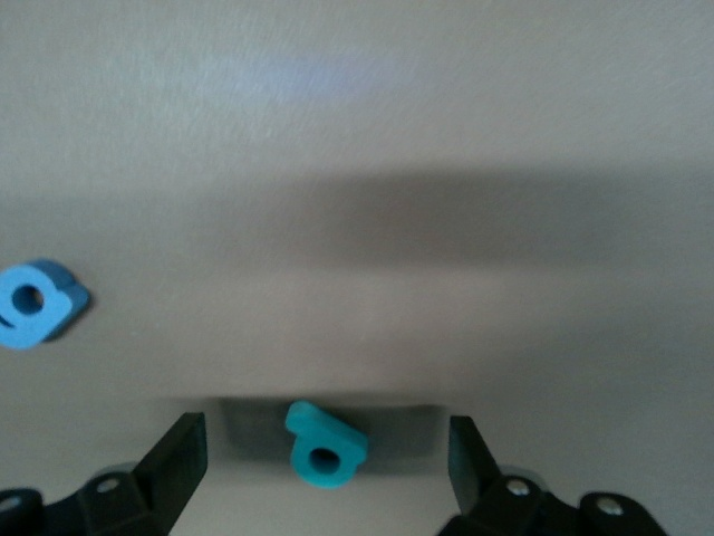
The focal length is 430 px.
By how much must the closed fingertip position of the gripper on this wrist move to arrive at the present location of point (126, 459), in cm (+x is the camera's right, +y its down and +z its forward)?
(-7.9, 1.3, 0.0)

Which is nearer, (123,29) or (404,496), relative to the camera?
(123,29)

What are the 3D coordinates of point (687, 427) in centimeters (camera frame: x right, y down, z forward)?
(11.5, 5.5, 15.0)

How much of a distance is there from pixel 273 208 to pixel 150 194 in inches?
1.57

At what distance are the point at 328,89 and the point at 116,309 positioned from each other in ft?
0.336

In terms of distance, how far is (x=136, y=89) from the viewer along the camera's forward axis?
12.8cm

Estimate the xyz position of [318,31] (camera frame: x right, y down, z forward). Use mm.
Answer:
(-12, -68, 122)

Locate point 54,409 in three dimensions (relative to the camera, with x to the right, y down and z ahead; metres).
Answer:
(-0.114, 0.052, 0.160)

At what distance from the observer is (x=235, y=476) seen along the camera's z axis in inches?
6.47

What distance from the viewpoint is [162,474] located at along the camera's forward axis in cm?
11.7

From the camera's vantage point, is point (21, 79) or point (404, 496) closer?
point (21, 79)

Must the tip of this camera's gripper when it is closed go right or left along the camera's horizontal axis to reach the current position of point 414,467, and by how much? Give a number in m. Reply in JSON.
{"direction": "right", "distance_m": 0.031}

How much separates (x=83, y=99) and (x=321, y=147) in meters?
0.074

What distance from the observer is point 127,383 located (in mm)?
155

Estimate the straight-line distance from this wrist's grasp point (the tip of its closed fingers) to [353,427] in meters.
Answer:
0.012

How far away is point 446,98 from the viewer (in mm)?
125

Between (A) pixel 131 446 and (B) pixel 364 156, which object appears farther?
(A) pixel 131 446

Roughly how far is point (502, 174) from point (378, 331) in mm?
63

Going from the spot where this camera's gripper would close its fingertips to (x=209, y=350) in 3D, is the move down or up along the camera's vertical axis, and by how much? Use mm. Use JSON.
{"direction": "up", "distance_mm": 32}

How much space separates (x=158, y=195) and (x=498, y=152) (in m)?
0.106

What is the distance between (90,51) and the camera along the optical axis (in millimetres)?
126

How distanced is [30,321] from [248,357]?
6.9cm

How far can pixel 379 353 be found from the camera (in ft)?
0.485

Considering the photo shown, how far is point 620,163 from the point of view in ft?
0.419

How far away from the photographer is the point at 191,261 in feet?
0.466
